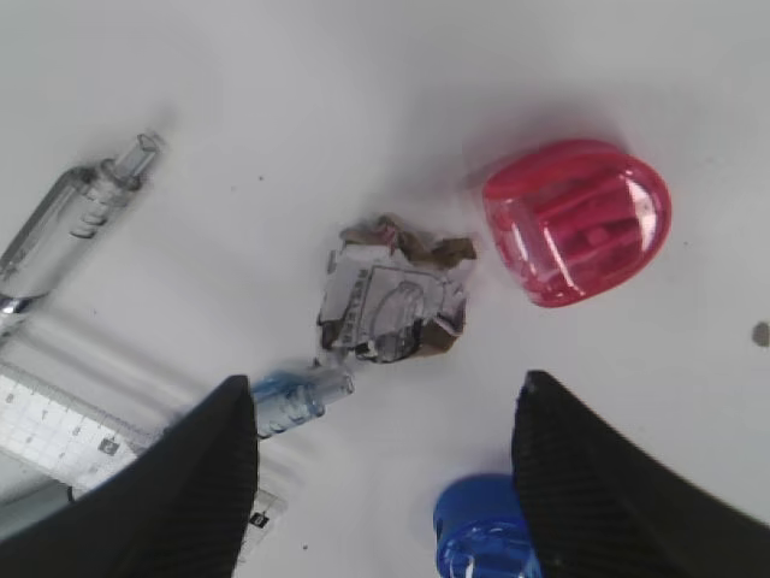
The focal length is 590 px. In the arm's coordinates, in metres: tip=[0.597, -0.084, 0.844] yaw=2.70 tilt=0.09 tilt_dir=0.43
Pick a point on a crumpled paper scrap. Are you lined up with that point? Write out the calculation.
Crumpled paper scrap: at (388, 304)
Spot straight below the gripper: (384, 330)
Error right in the picture ≈ 0.001 m
Error up in the picture ≈ 0.005 m
Picture right, in the arm's axes = (cos(yaw), sin(yaw)) = (cos(2.70), sin(2.70)) = (-0.904, 0.427)
Picture up, in the arm's axes = (-sin(yaw), cos(yaw)) = (-0.427, -0.904)
Move = error right · picture right + error up · picture up = 0.001 · (-0.904, 0.427) + 0.005 · (-0.427, -0.904) = (-0.003, -0.004) m
Target = tip + move = (0.597, -0.084) + (-0.003, -0.004) = (0.594, -0.088) m
Distance to move = √((-0.003)² + (-0.004)²) = 0.005 m
Lined up (within 0.02 m)? 0.005 < 0.02, so yes
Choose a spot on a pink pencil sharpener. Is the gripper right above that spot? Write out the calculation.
Pink pencil sharpener: at (578, 220)
Spot straight below the gripper: (384, 330)
Error right in the picture ≈ 0.046 m
Error up in the picture ≈ 0.022 m
Picture right, in the arm's axes = (cos(yaw), sin(yaw)) = (cos(2.70), sin(2.70)) = (-0.904, 0.427)
Picture up, in the arm's axes = (-sin(yaw), cos(yaw)) = (-0.427, -0.904)
Move = error right · picture right + error up · picture up = 0.046 · (-0.904, 0.427) + 0.022 · (-0.427, -0.904) = (-0.051, 0.000) m
Target = tip + move = (0.597, -0.084) + (-0.051, 0.000) = (0.546, -0.084) m
Distance to move = √((-0.051)² + 0.000²) = 0.051 m
Lined up (within 0.02 m)? 0.051 ≥ 0.02, so no
